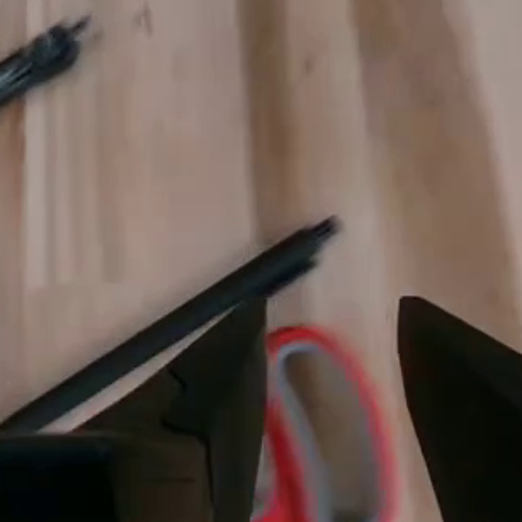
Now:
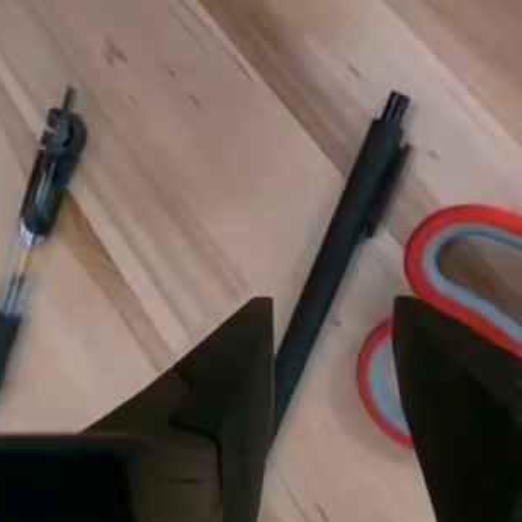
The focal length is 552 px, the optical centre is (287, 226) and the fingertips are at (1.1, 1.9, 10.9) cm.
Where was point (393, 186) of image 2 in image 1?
[288, 281]
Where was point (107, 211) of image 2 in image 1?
[48, 136]
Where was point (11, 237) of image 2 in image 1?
out of view
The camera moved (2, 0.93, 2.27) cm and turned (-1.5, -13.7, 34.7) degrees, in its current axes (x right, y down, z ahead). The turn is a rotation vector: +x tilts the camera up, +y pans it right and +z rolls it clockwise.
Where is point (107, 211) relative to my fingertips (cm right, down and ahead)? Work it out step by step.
Same point in image 1: (48, 136)
Lens distortion: small
With the camera's turn undone = (48, 136) rotated by (1.5, 13.7, -34.7) degrees = (173, 233)
Disparity in x = 173 - 107 = 66 px
Pixels from centre = 173 - 287 = -114 px
Depth = (focal length * move right - pixels from centre * move ahead) / disparity = (552 * 2 - (-114) * 2.27) / 66 = (1104 - (-258.78)) / 66 = 1362.78 / 66 = 20.6 cm
Right of the camera = (x - centre x) * depth / focal length = (107 - 287) * 20.6 / 552 = -6.7 cm
Down from the camera = (y - centre y) * depth / focal length = (211 - 226) * 20.6 / 552 = -0.6 cm
From the fingertips = (right, down, depth) - fingertips = (-6.7, -0.6, 20.6) - (1.1, 1.9, 10.9) = (-7.8, -2.5, 9.7) cm
Would closing now pinch that exact spot? no
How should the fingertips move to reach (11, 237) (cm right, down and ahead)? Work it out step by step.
Same point in image 1: out of view, so can't triangulate
Depth by eye: about 23.0 cm
Right of the camera = (x - centre x) * depth / focal length = (11 - 287) * 23.0 / 552 = -11.5 cm
Down from the camera = (y - centre y) * depth / focal length = (237 - 226) * 23.0 / 552 = 0.5 cm
From the fingertips = (right, down, depth) - fingertips = (-11.5, 0.5, 23.0) - (1.1, 1.9, 10.9) = (-12.6, -1.4, 12.1) cm
Would closing now pinch that exact spot? no
